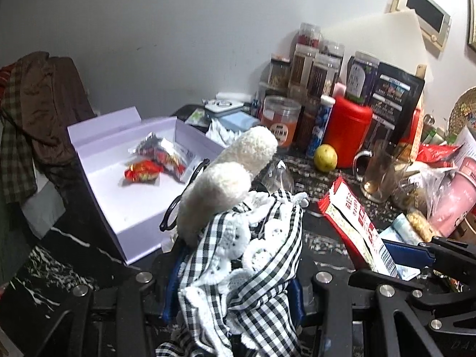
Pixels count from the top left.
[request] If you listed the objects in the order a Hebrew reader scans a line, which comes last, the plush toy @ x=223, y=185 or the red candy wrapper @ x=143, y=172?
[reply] The red candy wrapper
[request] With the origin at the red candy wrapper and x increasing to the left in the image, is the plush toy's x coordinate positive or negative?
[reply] Negative
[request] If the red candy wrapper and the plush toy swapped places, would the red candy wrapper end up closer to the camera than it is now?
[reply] Yes
